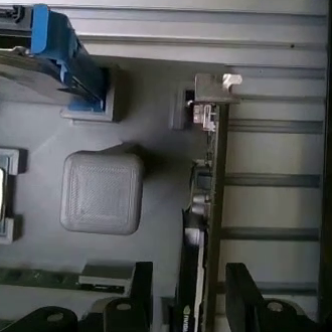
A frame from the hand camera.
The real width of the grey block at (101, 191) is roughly 29 mm.
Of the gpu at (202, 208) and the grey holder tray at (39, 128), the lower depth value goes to the gpu.
